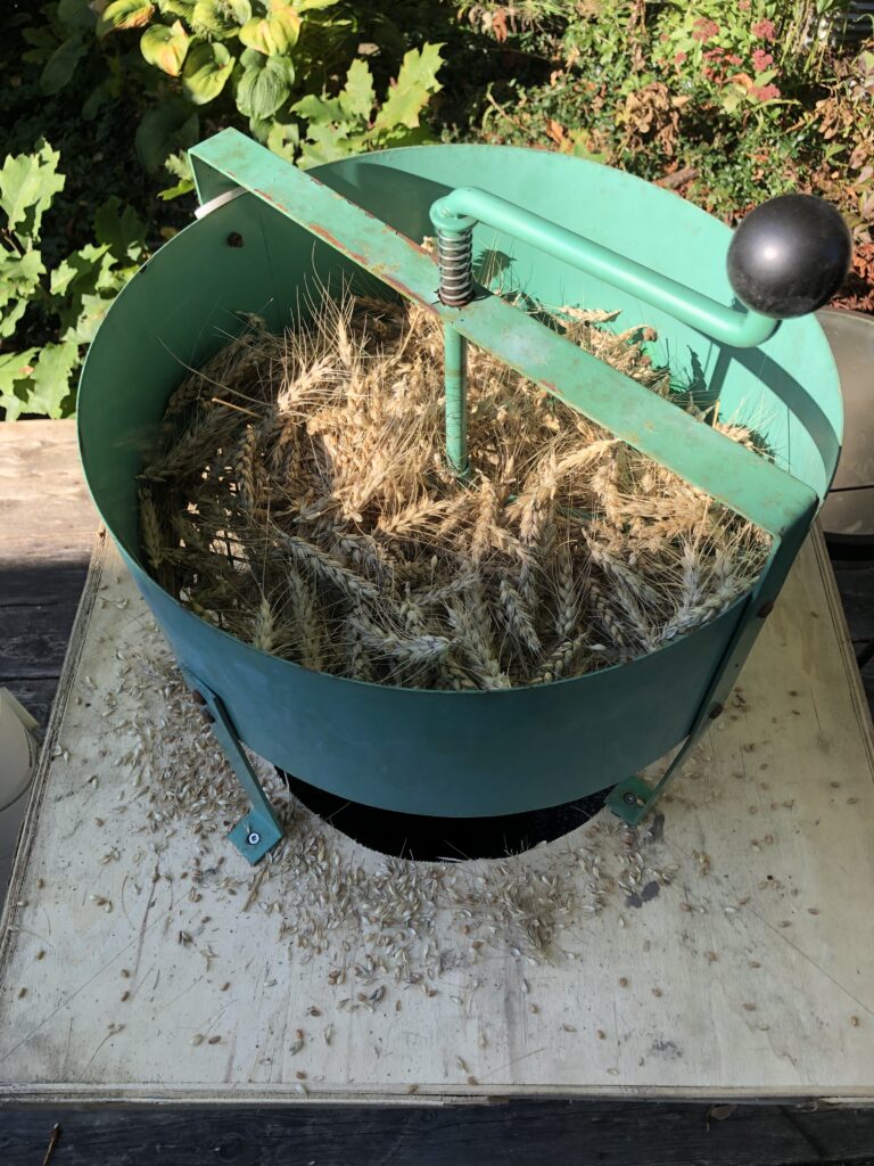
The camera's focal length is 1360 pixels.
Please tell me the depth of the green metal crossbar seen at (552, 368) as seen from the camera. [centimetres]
63.8 centimetres.
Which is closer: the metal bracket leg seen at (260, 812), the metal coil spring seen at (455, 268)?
The metal coil spring.
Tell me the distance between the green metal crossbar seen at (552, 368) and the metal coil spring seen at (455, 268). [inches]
2.7 inches.
